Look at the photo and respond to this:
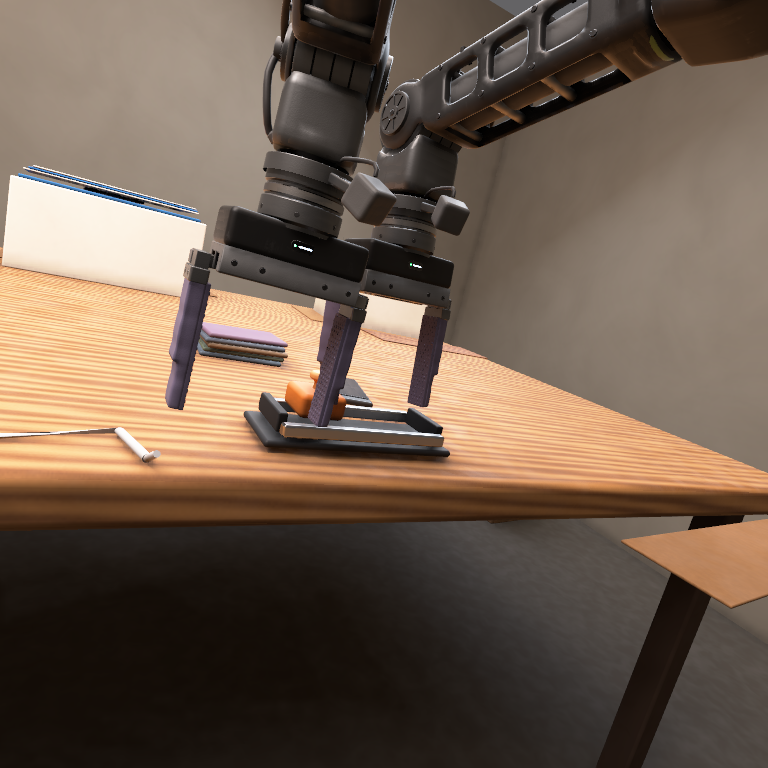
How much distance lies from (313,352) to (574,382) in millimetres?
2002

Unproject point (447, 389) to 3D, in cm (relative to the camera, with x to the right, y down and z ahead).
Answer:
(12.5, 1.1, 104.8)

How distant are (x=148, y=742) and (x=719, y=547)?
1022 mm

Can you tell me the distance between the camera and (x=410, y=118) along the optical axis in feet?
1.558

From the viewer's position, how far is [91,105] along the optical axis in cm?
241.4

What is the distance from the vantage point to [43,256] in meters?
1.226

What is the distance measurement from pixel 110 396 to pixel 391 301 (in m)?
1.266

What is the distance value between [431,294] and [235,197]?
8.448ft

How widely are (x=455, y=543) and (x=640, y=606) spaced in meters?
0.692

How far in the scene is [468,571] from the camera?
1875 mm

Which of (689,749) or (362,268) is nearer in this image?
(362,268)

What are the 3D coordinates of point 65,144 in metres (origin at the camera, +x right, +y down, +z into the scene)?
(-1.444, -1.086, 2.412)

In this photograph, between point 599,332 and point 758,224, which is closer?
point 758,224

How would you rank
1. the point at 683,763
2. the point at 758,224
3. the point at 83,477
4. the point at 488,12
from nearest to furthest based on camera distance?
1. the point at 83,477
2. the point at 683,763
3. the point at 758,224
4. the point at 488,12

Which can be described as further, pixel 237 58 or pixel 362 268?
pixel 237 58

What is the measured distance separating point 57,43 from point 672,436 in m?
2.823

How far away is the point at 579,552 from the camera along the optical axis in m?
2.255

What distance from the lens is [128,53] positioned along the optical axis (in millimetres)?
2420

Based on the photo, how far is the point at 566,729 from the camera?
1264 mm

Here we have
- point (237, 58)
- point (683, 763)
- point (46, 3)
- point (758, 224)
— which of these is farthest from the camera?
point (237, 58)

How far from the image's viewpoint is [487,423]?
2.770 ft

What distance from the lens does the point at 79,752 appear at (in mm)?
935

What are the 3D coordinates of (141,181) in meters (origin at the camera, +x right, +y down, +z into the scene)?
(-1.179, -0.985, 2.587)
